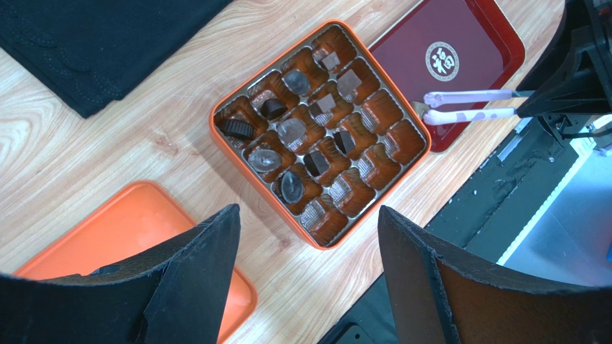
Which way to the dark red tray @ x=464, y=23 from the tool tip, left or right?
Right, that's it.
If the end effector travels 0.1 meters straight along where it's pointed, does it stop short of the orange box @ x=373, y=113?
Yes.
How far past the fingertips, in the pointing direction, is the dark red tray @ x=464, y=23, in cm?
About 37.3 centimeters along the axis.
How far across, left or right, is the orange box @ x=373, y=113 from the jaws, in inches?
For the orange box @ x=373, y=113: 2.9 inches right.
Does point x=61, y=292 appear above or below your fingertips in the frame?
In the frame, point x=61, y=292 is below the fingertips.
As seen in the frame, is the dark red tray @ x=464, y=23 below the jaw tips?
No.
